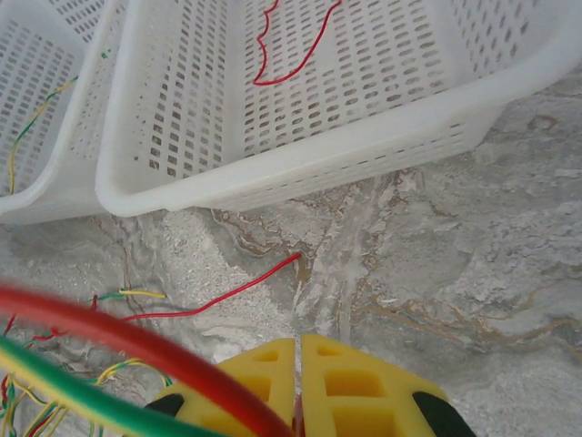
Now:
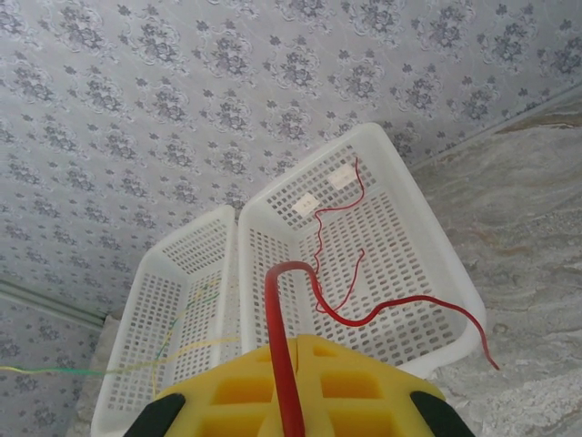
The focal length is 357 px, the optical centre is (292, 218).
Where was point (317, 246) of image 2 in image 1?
[272, 3]
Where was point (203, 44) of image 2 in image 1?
out of view
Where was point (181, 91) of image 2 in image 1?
out of view
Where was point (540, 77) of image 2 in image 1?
out of view
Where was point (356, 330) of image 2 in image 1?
[305, 116]
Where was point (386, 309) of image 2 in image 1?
[359, 89]
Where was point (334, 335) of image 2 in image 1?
[270, 123]
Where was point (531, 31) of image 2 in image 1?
out of view
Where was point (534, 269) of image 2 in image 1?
out of view
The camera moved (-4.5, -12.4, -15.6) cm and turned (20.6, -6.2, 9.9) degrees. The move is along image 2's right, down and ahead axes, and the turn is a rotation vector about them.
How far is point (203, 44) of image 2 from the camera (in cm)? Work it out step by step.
Match in image 1: out of view, so can't triangulate
Estimated depth ≈ 43.0 cm
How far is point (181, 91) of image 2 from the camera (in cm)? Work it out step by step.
Match in image 1: out of view, so can't triangulate
Estimated depth ≈ 47.6 cm
